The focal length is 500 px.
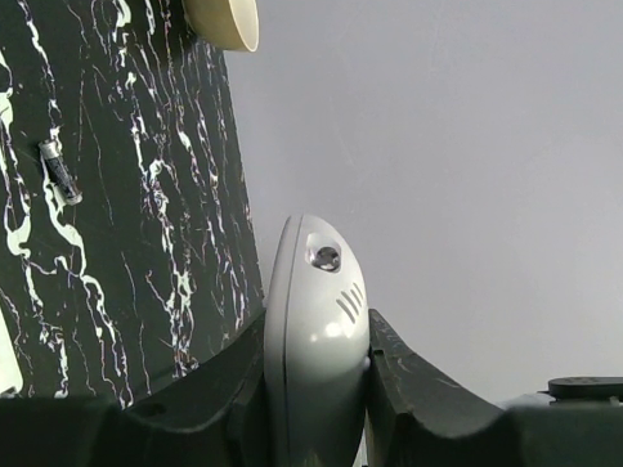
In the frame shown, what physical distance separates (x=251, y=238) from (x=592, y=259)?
50.0 centimetres

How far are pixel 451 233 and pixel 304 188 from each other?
232 mm

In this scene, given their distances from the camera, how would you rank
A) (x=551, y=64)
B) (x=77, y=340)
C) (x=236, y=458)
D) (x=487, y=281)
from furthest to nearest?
(x=487, y=281) → (x=551, y=64) → (x=77, y=340) → (x=236, y=458)

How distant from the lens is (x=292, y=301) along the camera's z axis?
9.9 cm

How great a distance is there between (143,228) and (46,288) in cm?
12.9

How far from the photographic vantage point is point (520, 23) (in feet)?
2.232

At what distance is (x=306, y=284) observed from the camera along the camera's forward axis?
0.336ft

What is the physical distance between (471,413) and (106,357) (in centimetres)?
33.7

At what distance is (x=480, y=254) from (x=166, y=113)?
490 mm

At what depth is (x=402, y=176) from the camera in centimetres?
74.5

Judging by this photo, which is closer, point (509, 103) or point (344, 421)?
point (344, 421)

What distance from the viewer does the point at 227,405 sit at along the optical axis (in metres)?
0.076

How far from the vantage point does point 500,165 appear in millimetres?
719

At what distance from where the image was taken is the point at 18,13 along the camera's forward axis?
314mm

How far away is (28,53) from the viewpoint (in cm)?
31.9

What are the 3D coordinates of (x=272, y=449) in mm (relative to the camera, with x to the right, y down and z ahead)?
(-8, 45, 103)

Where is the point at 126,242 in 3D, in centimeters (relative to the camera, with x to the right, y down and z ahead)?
(-14.7, 0.7, 40.3)

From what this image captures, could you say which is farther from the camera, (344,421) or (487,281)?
(487,281)

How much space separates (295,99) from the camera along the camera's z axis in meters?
0.749

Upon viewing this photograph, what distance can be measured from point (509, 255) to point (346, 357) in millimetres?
704

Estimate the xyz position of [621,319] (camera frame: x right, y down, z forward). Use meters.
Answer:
(0.466, 0.130, 0.730)

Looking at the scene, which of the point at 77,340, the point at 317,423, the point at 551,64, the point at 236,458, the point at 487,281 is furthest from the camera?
the point at 487,281

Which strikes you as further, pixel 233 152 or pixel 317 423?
pixel 233 152
